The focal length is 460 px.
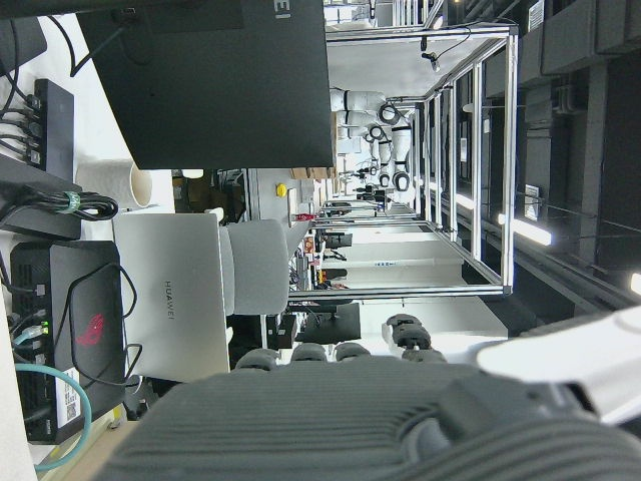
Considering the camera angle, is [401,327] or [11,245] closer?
[401,327]

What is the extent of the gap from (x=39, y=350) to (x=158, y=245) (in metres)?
0.256

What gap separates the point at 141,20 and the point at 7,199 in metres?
0.280

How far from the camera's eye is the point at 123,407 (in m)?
0.803

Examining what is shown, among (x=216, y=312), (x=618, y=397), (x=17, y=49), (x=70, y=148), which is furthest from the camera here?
(x=216, y=312)

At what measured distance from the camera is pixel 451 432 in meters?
0.079

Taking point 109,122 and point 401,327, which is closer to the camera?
point 401,327

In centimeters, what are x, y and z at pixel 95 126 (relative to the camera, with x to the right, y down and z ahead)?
(-39.0, -20.2, 79.9)

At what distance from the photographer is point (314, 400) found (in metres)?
0.094

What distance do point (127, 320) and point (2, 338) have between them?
0.366 m

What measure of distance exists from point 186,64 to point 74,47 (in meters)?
0.228

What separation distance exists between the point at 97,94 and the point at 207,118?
262 millimetres

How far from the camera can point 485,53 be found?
6.975ft

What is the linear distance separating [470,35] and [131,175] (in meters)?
1.391

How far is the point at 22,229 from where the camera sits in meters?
0.601

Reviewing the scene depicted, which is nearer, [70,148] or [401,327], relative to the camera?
[401,327]

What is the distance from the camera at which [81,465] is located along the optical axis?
0.674 metres

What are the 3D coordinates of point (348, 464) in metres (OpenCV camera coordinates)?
(0.004, 0.036, 0.077)

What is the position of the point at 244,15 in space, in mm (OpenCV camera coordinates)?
(-97, -289, 587)

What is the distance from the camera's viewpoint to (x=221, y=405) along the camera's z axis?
0.095 metres

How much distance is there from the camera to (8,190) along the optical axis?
1.812 ft

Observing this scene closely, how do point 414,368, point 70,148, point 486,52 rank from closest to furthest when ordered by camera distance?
point 414,368
point 70,148
point 486,52

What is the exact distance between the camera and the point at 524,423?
0.235 feet
